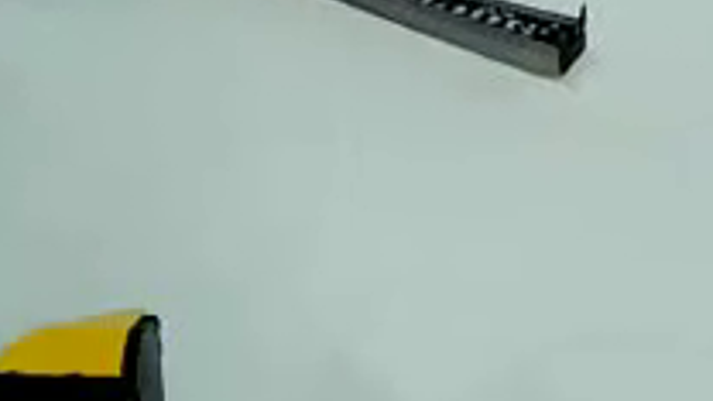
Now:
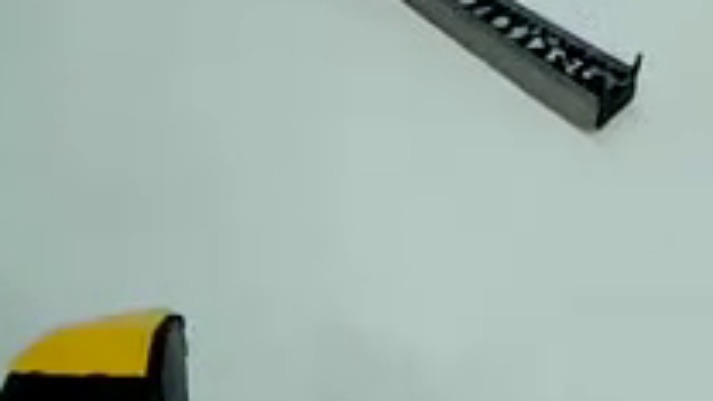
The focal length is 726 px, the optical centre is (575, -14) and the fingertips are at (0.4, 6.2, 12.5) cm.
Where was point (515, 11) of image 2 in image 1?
out of view
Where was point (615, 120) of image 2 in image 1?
[575, 65]
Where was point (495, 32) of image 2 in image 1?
[456, 18]
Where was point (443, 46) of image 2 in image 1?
[408, 38]
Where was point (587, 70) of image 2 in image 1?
[543, 29]
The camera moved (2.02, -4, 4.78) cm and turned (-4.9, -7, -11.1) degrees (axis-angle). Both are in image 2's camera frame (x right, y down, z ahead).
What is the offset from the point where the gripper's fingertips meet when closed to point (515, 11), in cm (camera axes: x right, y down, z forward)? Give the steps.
Same point in image 1: out of view, so can't triangulate
Depth ≈ 30.7 cm
Right of the camera = (x − centre x) × depth / focal length = (515 − 575) × 30.7 / 726 = -2.5 cm
Down from the camera = (y − centre y) × depth / focal length = (11 − (-14)) × 30.7 / 726 = 1.1 cm
Offset = (right, down, depth) − fingertips = (-2.5, 1.1, 30.7) − (0.4, 6.2, 12.5) = (-2.9, -5.1, 18.2) cm
Between the fingers? no
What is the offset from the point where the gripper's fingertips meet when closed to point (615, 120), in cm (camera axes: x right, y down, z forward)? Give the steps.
Same point in image 1: (575, 65)
Lens distortion: small
With the camera's turn undone = (575, 65) rotated by (4.9, 7, 11.1) degrees = (654, 10)
Shift in y = 10 − 120 = -110 px
Pixels from centre = 10 − (-14) = 24 px
Depth = (focal length × move down − pixels from centre × move ahead) / shift = (726 × (-4) − 24 × 4.78) / (-110) = (-2904 − 114.72) / (-110) = -3018.72 / (-110) = 27.4 cm
Right of the camera = (x − centre x) × depth / focal length = (615 − 575) × 27.4 / 726 = 1.5 cm
Down from the camera = (y − centre y) × depth / focal length = (120 − (-14)) × 27.4 / 726 = 5.1 cm
Offset = (right, down, depth) − fingertips = (1.5, 5.1, 27.4) − (0.4, 6.2, 12.5) = (1.1, -1.1, 14.9) cm
Between the fingers? no
